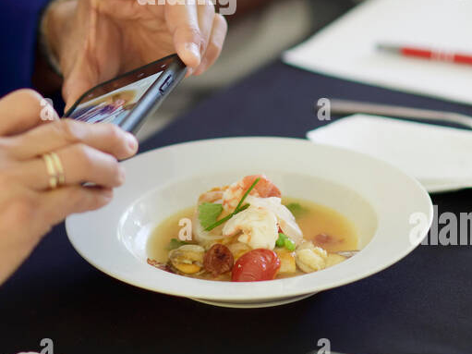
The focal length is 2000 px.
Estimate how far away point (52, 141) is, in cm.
118.8
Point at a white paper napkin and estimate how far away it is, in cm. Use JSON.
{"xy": [447, 155], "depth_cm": 138.5}
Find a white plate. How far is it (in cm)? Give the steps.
Location: (293, 174)
Edges: (66, 224), (429, 202)
Span in pixels = sqrt((429 - 66)**2 + (224 - 202)**2) = 364 px
Physical span ~ 24.1 cm
Distance from the camera = focal length * physical span / span in pixels = 2000 * 24.1 / 364 = 132.4 cm
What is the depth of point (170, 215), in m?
1.34
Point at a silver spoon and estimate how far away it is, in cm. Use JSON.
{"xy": [457, 118], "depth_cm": 145.4}
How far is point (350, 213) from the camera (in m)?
1.32
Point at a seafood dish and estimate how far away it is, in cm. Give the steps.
Location: (250, 235)
Edges: (150, 239), (356, 232)
Span in pixels = sqrt((356 - 150)**2 + (239 - 232)**2) = 206 px
Physical span ~ 13.3 cm
Distance from the camera = focal length * physical span / span in pixels = 2000 * 13.3 / 206 = 129.1 cm
